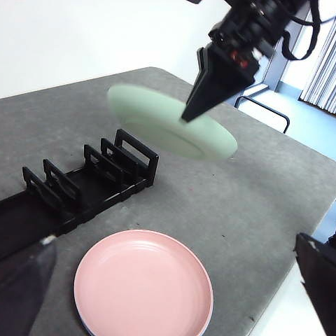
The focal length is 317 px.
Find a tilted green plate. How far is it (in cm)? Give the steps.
Location: (171, 122)
Endpoints: (107, 100), (235, 151)
Apparent span = sqrt((235 - 107)^2 + (151 - 100)^2) = 138 px
Actual span: about 19.3 cm
Distance = focal length * actual span / apparent span = 317 * 19.3 / 138 = 44.3 cm
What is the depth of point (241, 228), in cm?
64.8
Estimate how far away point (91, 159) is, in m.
0.680
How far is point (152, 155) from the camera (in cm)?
65.0
